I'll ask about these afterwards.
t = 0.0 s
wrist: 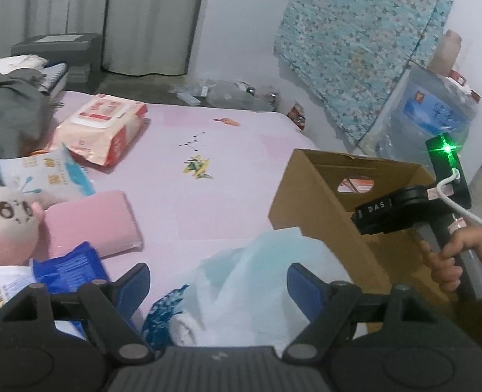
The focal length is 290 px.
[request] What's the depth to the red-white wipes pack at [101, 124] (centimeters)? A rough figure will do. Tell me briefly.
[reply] Roughly 41 cm.
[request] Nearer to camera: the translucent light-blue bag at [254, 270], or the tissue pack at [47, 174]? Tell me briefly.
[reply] Should be the translucent light-blue bag.
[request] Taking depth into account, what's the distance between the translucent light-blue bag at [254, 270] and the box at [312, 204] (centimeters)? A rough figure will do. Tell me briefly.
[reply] Best guess: 13 cm.
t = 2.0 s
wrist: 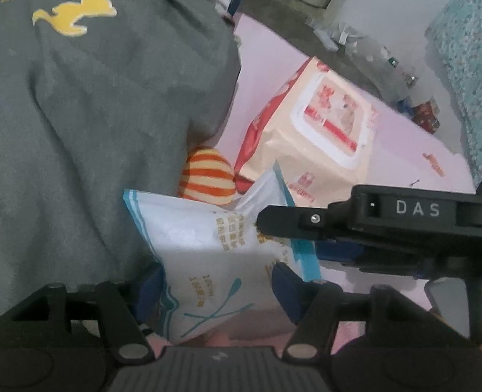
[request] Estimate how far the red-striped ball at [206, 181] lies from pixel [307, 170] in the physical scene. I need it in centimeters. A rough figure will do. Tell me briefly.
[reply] Roughly 8 cm in a straight line.
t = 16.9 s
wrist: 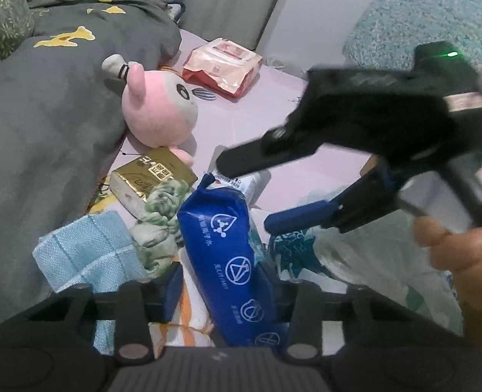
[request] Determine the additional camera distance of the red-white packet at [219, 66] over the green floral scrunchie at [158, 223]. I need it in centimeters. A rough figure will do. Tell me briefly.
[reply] Just about 24 cm.
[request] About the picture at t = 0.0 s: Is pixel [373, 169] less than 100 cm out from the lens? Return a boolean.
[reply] true
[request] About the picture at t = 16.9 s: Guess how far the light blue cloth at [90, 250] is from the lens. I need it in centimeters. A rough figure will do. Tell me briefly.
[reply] Somewhere near 16 cm.
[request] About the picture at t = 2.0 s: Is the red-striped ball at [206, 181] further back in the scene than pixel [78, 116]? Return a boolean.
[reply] true
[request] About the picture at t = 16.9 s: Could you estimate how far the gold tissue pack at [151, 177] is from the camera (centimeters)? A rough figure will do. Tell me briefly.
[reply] It's roughly 25 cm from the lens.
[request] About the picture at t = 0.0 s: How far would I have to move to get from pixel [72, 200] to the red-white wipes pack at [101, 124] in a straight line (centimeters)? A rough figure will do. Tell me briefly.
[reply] 15 cm or so.
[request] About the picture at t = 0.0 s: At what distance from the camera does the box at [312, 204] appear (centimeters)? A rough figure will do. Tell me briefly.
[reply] About 31 cm from the camera.
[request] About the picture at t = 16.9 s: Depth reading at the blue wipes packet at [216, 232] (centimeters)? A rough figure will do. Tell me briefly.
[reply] Its depth is about 15 cm.
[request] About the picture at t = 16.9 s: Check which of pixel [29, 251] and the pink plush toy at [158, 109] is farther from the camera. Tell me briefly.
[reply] My answer is the pink plush toy at [158, 109].
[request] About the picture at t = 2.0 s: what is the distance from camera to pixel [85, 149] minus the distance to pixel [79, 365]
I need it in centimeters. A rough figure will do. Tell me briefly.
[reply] Pixel [85, 149] sits 9 cm further back.
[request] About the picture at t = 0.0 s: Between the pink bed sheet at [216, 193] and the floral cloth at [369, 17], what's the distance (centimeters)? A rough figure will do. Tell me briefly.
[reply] Best guess: 127 cm.
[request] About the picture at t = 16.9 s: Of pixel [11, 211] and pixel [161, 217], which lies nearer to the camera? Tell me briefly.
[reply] Pixel [11, 211] is closer to the camera.
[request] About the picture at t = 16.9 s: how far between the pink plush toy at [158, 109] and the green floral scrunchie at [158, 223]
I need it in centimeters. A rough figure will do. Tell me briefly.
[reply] I'd say 11 cm.
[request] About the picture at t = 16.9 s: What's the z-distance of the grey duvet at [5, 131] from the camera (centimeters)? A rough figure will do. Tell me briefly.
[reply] Looks like 17 cm.
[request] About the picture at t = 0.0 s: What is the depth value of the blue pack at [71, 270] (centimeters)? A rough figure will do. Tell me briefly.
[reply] The depth is 17 cm.
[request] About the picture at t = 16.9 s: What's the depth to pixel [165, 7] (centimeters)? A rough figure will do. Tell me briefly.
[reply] Approximately 49 cm.
